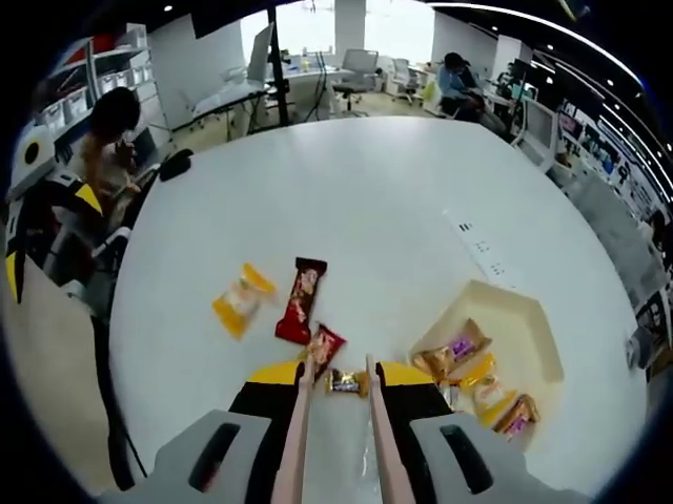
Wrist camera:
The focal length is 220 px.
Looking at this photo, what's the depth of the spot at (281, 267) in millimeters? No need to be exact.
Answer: roughly 264 mm
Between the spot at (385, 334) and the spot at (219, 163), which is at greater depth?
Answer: the spot at (219, 163)
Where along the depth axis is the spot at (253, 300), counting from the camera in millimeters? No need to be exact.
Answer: roughly 220 mm
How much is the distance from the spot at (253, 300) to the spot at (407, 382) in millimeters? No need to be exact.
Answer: roughly 182 mm
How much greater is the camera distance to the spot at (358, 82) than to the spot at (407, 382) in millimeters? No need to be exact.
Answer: roughly 1813 mm
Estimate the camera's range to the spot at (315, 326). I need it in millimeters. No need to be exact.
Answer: roughly 223 mm
